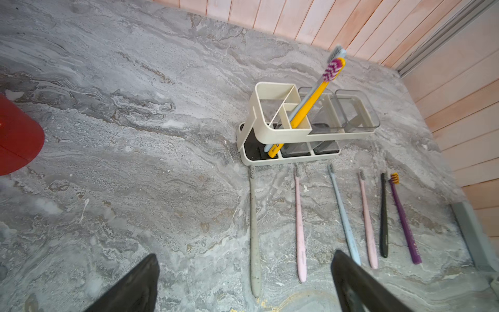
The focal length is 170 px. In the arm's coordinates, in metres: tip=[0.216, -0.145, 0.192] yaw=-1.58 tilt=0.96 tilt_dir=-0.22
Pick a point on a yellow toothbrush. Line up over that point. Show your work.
Yellow toothbrush: at (336, 64)
Spot straight below the gripper: (209, 254)
Gap right in the picture ≈ 0.098 m
Gap up in the picture ≈ 0.170 m
Picture right, in the arm's axes = (cos(yaw), sin(yaw)) = (cos(-1.58), sin(-1.58)) = (-0.009, -1.000)
Picture up, in the arm's axes = (-sin(yaw), cos(yaw)) = (1.000, -0.009)
Move = gap right * picture right + gap up * picture up = 0.098 * (-0.009, -1.000) + 0.170 * (1.000, -0.009) = (0.169, -0.100) m
Goal = tip + move = (0.216, -0.145) + (0.169, -0.100) = (0.385, -0.245) m
Distance to move = sqrt(0.169^2 + (-0.100)^2) = 0.196 m
Already lined up (within 0.02 m)? 0.196 >= 0.02, so no
